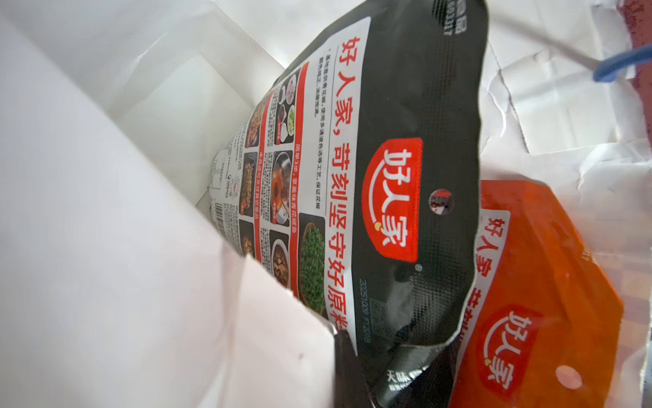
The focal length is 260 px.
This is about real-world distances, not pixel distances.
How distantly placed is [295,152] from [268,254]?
0.169 feet

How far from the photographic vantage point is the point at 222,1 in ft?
0.92

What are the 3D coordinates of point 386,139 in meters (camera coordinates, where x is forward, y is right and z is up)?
(0.078, 0.019, 0.019)

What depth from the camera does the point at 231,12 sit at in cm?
28.6

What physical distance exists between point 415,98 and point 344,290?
0.225 ft

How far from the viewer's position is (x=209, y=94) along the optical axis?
28.1 centimetres

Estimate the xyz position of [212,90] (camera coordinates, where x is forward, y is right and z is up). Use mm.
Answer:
(282, -124, 117)

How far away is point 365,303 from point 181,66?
295 mm

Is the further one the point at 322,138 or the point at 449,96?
the point at 322,138

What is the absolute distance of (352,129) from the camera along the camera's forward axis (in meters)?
0.09

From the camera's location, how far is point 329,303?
0.348 ft

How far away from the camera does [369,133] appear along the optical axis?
0.269 feet

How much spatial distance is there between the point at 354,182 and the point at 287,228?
46mm

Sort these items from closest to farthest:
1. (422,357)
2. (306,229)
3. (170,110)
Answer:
(422,357) < (306,229) < (170,110)

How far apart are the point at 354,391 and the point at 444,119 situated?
0.07 meters

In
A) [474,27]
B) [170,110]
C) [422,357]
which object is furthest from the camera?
[170,110]

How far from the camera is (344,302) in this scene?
10.1 cm

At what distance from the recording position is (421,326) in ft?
0.28

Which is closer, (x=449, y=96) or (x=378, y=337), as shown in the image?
(x=449, y=96)

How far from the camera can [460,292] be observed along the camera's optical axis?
0.07 metres

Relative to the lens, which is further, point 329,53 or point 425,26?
point 329,53

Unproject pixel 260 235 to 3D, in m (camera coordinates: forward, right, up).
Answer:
(0.137, -0.035, -0.015)

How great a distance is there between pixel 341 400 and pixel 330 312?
4.1 centimetres
